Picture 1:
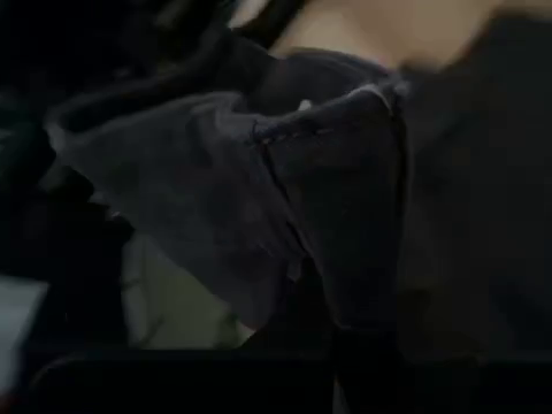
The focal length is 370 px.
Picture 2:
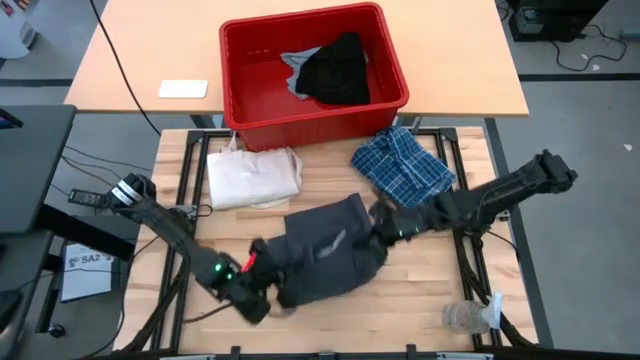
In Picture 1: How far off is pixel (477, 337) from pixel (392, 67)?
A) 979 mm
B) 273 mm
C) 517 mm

B) 273 mm

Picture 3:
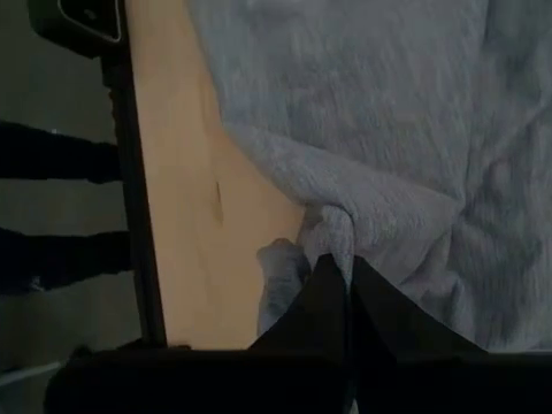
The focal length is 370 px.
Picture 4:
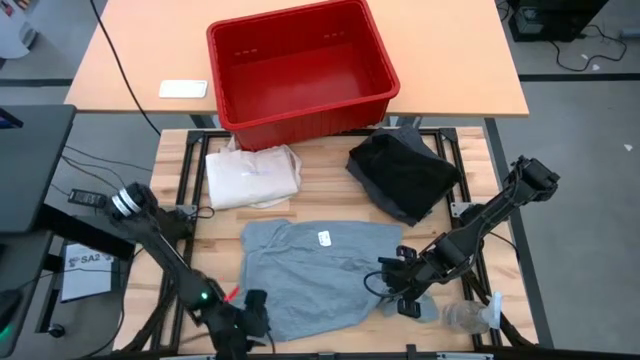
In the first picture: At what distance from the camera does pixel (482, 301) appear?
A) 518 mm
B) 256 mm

B) 256 mm

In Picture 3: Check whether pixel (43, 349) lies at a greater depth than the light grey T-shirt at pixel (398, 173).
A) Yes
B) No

A) Yes

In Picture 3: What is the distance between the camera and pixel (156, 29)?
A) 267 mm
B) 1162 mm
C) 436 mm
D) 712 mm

A) 267 mm

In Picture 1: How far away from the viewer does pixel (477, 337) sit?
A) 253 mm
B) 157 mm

A) 253 mm

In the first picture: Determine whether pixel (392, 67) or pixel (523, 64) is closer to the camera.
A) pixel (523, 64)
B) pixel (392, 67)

A) pixel (523, 64)

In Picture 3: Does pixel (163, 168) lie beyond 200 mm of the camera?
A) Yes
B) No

A) Yes

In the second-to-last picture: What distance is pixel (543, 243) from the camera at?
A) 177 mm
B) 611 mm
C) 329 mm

A) 177 mm

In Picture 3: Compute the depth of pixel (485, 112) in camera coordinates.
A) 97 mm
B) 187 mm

B) 187 mm

